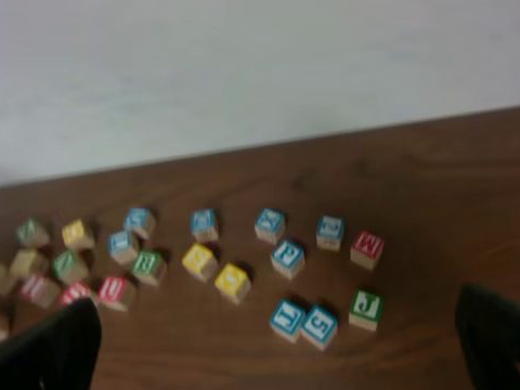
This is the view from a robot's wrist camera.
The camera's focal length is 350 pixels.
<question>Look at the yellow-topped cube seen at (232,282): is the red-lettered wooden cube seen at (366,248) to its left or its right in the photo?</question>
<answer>right</answer>
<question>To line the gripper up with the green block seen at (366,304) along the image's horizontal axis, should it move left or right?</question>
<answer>right</answer>
